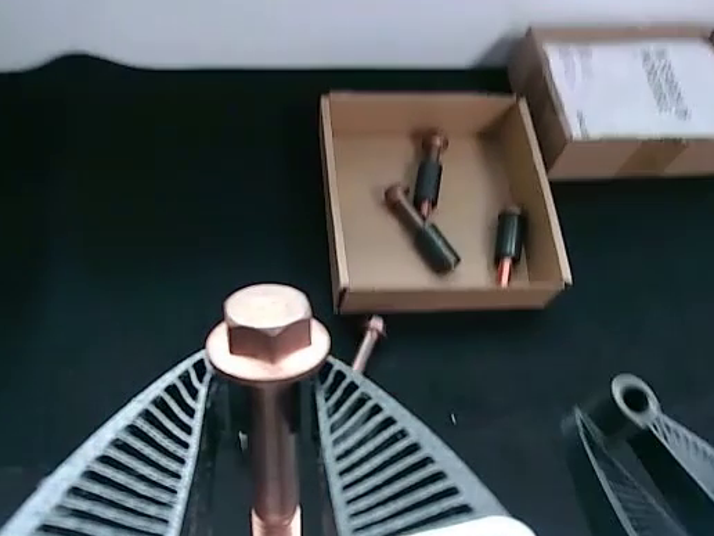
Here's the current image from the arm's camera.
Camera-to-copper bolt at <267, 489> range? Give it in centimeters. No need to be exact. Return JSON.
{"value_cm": 14}

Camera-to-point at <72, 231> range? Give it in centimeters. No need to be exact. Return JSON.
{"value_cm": 49}

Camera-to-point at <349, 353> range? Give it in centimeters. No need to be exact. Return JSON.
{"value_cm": 48}

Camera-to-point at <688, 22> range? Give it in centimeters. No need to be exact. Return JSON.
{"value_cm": 64}

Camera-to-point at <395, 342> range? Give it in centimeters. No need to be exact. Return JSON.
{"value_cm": 48}

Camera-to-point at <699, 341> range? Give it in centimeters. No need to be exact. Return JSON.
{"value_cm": 54}

